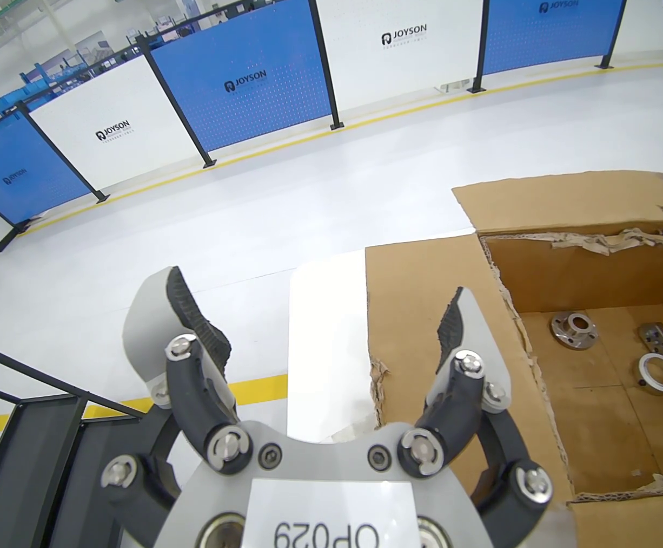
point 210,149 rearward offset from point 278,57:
0.46 m.
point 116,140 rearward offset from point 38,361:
1.05 m.
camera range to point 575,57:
2.43 m.
